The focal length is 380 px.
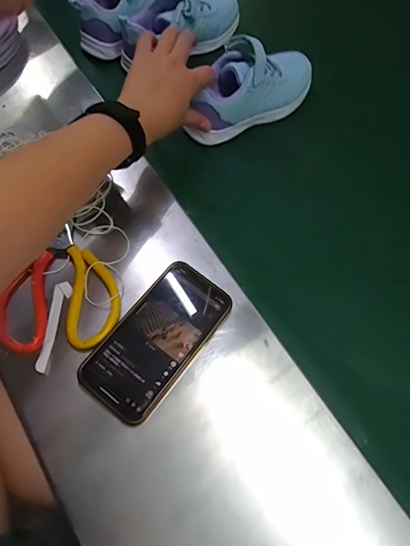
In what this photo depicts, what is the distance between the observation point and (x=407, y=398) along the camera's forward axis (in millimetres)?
402

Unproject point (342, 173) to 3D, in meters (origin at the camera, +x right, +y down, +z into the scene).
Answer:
(0.173, -0.125, 0.479)

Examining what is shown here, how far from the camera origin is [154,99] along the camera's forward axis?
39.0cm

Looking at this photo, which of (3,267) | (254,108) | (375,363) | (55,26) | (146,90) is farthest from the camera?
(55,26)

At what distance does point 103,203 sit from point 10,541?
360mm

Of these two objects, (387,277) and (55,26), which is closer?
(387,277)

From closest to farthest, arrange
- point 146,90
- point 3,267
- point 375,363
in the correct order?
1. point 3,267
2. point 146,90
3. point 375,363

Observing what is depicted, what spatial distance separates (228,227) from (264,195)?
0.063 meters

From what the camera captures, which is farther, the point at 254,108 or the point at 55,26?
the point at 55,26

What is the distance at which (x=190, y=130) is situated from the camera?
485 mm

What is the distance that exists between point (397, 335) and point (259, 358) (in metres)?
0.172

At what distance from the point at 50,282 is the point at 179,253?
139mm

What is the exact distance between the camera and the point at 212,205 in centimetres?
48.3

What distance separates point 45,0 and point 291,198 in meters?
0.591

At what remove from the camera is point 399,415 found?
397 mm

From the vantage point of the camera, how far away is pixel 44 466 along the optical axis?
0.408m

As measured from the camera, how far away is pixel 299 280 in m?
0.483

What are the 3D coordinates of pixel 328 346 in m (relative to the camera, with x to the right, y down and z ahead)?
(0.148, 0.088, 0.457)

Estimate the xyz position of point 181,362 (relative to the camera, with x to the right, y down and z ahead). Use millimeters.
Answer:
(-22, 84, 358)

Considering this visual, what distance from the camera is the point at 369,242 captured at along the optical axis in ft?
1.556

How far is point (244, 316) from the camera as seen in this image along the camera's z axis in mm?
396

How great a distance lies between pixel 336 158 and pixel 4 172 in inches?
14.96

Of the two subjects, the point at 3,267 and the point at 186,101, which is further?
the point at 186,101
